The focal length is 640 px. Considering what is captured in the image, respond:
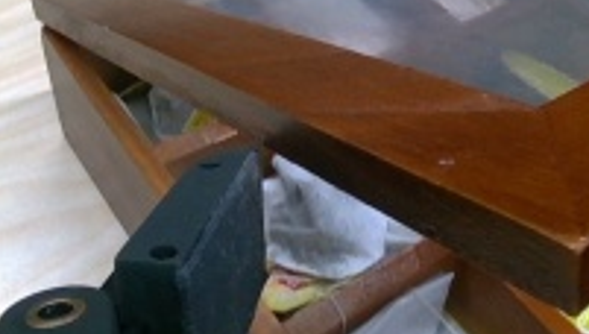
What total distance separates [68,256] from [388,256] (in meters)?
0.11

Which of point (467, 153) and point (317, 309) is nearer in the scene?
point (467, 153)

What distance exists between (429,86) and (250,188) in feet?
0.10

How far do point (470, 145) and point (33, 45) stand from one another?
0.25m

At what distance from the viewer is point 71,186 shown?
235 millimetres

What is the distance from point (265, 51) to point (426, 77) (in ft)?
0.12

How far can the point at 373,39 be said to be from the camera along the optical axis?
13.8 cm

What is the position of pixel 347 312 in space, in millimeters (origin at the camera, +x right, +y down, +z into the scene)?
(13, 36, 156)

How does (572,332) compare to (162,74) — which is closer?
(162,74)

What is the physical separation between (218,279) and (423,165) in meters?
0.03

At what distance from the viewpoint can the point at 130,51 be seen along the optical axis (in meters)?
0.15

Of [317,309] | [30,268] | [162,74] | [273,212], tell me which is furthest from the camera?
[30,268]

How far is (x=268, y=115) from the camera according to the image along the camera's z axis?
3.61 inches

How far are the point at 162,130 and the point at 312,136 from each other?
133 millimetres

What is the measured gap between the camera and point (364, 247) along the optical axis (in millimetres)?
167

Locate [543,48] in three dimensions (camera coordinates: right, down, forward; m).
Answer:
(0.042, -0.020, 0.102)

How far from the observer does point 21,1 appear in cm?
29.5

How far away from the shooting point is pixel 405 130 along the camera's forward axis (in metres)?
0.08

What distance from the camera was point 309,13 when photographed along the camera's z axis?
17.6 cm

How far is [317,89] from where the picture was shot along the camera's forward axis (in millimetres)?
92

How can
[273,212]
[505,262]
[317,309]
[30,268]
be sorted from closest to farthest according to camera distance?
[505,262], [317,309], [273,212], [30,268]

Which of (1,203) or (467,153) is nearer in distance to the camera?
(467,153)

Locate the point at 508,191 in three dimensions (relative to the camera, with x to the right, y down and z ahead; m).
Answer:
(0.021, 0.002, 0.061)
